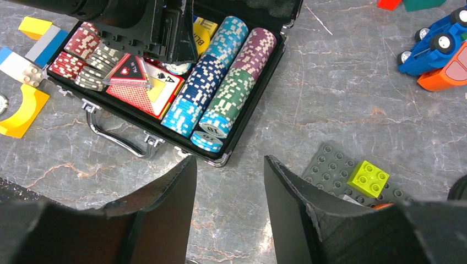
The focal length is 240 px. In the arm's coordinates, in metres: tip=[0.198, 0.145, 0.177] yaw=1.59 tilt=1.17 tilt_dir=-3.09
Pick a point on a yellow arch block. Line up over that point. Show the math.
Yellow arch block: pixel (15, 126)
Going straight down, the gripper lands at: (241, 182)
Gap right in the picture ~ -0.322 m
Gap up in the picture ~ 0.077 m
Picture right, in the arm's axes = (cos(yaw), sin(yaw)) = (cos(1.59), sin(1.59)) = (-0.019, 1.000)
Picture up, in the arm's axes = (-sin(yaw), cos(yaw)) = (-1.000, -0.019)
Move = gap right * picture right + gap up * picture up = -0.322 * (-0.019, 1.000) + 0.077 * (-1.000, -0.019) = (-0.071, -0.323) m
New position = tip + move = (0.198, 0.145) + (-0.071, -0.323) = (0.127, -0.178) m
Distance to move = sqrt((-0.071)**2 + (-0.323)**2) = 0.331 m
Lined up before moving (within 0.02 m)? 0.331 >= 0.02, so no
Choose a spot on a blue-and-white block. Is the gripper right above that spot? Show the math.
Blue-and-white block: pixel (39, 55)
Going straight down, the gripper lands at: (241, 182)
Gap right in the picture ~ -0.294 m
Gap up in the picture ~ 0.182 m
Picture right, in the arm's axes = (cos(yaw), sin(yaw)) = (cos(1.59), sin(1.59)) = (-0.019, 1.000)
Picture up, in the arm's axes = (-sin(yaw), cos(yaw)) = (-1.000, -0.019)
Move = gap right * picture right + gap up * picture up = -0.294 * (-0.019, 1.000) + 0.182 * (-1.000, -0.019) = (-0.176, -0.297) m
New position = tip + move = (0.198, 0.145) + (-0.176, -0.297) = (0.022, -0.152) m
Distance to move = sqrt((-0.176)**2 + (-0.297)**2) = 0.345 m
Lined up (within 0.02 m)? 0.345 >= 0.02, so no
